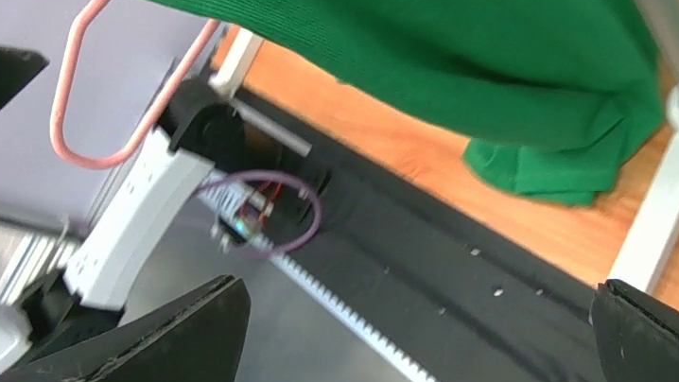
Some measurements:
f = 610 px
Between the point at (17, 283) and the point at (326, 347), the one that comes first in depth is the point at (326, 347).
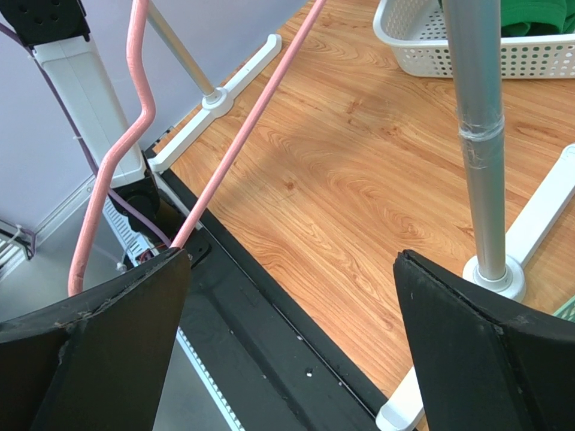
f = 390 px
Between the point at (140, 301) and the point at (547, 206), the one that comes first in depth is the point at (140, 301).
